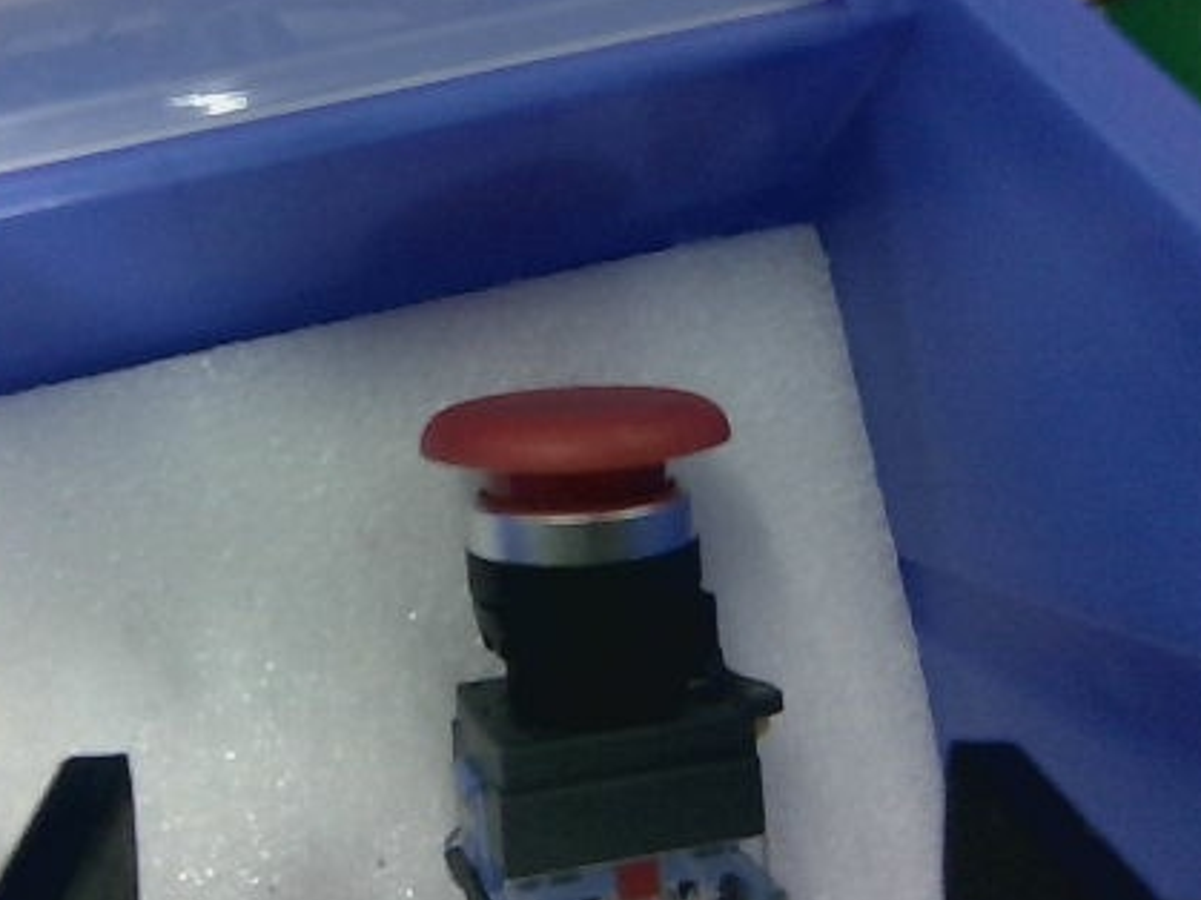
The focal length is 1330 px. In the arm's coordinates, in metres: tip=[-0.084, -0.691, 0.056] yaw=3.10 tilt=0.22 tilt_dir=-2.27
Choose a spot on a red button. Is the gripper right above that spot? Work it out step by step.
Red button: pixel (586, 606)
Going straight down, the gripper lands at: (529, 785)
Gap right in the image ~ 0.006 m
Gap up in the image ~ 0.021 m
Image right, in the arm's axes = (cos(yaw), sin(yaw)) = (cos(3.10), sin(3.10)) = (-0.999, 0.042)
Image up, in the arm's axes = (-sin(yaw), cos(yaw)) = (-0.042, -0.999)
Move = gap right * image right + gap up * image up = 0.006 * (-0.999, 0.042) + 0.021 * (-0.042, -0.999) = (-0.007, -0.021) m
Goal = tip + move = (-0.084, -0.691) + (-0.007, -0.021) = (-0.091, -0.712) m
Distance to move = sqrt((-0.007)**2 + (-0.021)**2) = 0.022 m
Lined up (within 0.02 m)? 0.022 >= 0.02, so no
